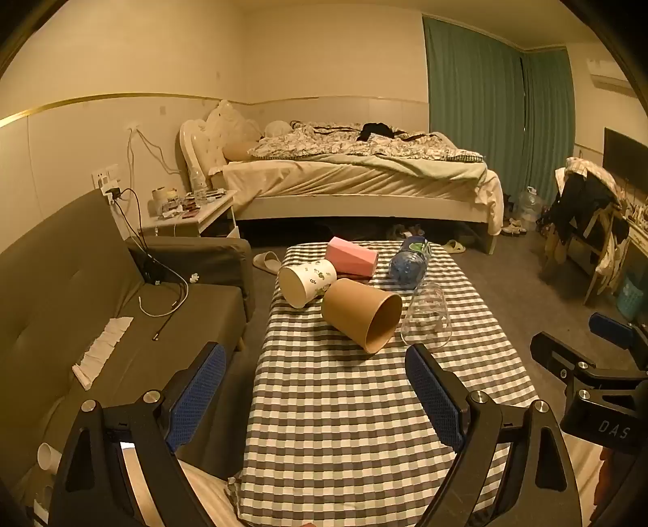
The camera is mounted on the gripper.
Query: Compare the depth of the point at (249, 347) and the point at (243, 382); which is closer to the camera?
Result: Should be the point at (243, 382).
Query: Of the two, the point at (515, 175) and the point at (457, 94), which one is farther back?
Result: The point at (515, 175) is further away.
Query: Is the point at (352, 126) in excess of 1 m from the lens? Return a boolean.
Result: True
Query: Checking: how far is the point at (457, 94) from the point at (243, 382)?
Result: The distance is about 3.58 m.
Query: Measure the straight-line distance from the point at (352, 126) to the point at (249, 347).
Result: It comes to 2.12 m.
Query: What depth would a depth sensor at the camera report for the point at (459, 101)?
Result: 2.13 m.
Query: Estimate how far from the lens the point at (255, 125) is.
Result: The camera is 2.33 m from the point at (255, 125).
